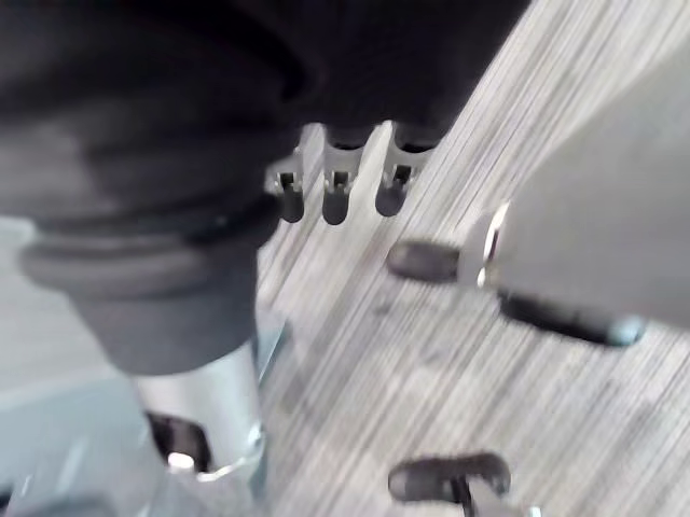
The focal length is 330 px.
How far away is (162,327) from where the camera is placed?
0.210 feet

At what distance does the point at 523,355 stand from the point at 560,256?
0.509 meters

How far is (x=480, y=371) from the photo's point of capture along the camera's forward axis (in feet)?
1.846

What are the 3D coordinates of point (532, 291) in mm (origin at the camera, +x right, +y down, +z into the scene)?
(89, 10, 148)

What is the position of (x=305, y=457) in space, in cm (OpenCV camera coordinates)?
(-5.7, 36.2, 63.0)

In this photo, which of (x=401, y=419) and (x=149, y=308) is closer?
(x=149, y=308)

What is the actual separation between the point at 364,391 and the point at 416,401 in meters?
0.094

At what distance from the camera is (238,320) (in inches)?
2.91

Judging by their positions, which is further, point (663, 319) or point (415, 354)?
point (415, 354)

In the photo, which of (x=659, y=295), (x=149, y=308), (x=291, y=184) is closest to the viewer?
(x=149, y=308)

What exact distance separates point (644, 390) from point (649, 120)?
65.5cm

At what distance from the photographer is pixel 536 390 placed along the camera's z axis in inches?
21.71

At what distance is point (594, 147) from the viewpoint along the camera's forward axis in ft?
0.349

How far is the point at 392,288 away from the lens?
0.579m

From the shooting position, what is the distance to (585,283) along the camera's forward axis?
0.114 m

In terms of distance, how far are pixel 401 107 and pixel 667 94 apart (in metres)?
0.076

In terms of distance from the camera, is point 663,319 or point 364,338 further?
point 364,338

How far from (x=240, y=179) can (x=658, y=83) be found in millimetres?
116

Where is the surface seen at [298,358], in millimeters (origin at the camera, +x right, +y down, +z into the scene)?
(-71, 167, 620)

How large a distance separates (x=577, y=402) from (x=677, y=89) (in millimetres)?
626

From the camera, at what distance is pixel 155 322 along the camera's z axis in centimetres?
6.3

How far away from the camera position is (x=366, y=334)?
0.594m

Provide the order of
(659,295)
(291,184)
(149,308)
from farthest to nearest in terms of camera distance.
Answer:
(291,184) > (659,295) > (149,308)
